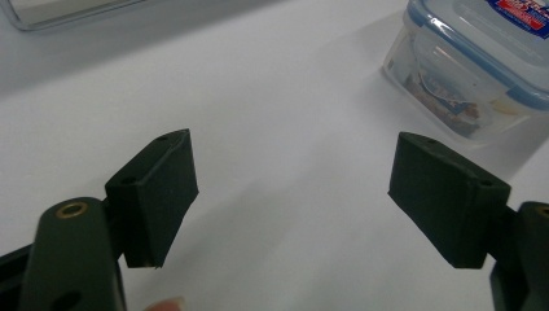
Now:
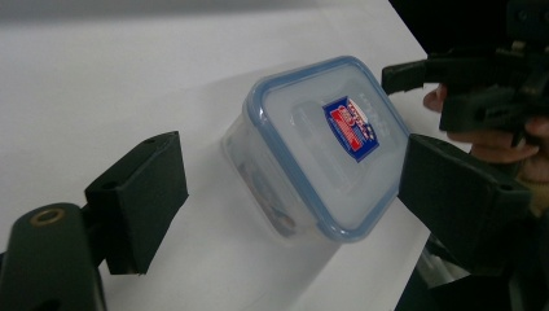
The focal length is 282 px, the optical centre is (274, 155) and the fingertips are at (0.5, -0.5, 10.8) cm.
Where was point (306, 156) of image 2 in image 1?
[480, 38]
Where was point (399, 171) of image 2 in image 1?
out of view
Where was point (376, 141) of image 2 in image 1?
out of view
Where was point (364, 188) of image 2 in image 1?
out of view
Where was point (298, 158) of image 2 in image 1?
[473, 40]
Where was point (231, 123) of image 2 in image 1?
[389, 47]
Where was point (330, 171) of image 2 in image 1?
[512, 48]
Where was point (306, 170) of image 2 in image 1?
[484, 48]
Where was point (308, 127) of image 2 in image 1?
[475, 17]
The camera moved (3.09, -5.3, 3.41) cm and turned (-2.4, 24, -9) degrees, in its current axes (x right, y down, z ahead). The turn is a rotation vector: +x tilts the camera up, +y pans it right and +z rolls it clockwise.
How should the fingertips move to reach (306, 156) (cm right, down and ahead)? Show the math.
Same point in image 1: (480, 38)
Lens distortion: small
Without the rotation = (480, 38) rotated by (2.4, -24, 9) degrees = (350, 67)
Disparity in y = 67 − 156 = -89 px
Pixels from centre = 67 − 155 = -88 px
Depth = (focal length × move down − pixels from centre × move ahead) ÷ disparity = (282 × (-5.3) − (-88) × 3.41) ÷ (-89) = (-1494.6 − (-300.08)) ÷ (-89) = -1194.52 ÷ (-89) = 13.4 cm
Right of the camera = (x − centre x) × depth ÷ focal length = (306 − 274) × 13.4 ÷ 282 = 1.5 cm
Down from the camera = (y − centre y) × depth ÷ focal length = (156 − 155) × 13.4 ÷ 282 = 0.0 cm
Offset = (right, down, depth) − fingertips = (1.5, 0.0, 13.4) − (0.5, -0.5, 10.8) = (1.0, 0.5, 2.6) cm
Would closing now pinch that exact spot? no
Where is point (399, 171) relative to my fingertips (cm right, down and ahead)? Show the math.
Same point in image 1: out of view, so can't triangulate
Estimated depth ≈ 17.4 cm
Right of the camera = (x − centre x) × depth ÷ focal length = (399 − 274) × 17.4 ÷ 282 = 7.7 cm
Down from the camera = (y − centre y) × depth ÷ focal length = (171 − 155) × 17.4 ÷ 282 = 1.0 cm
Offset = (right, down, depth) − fingertips = (7.7, 1.0, 17.4) − (0.5, -0.5, 10.8) = (7.2, 1.5, 6.6) cm
Would closing now pinch that exact spot? no
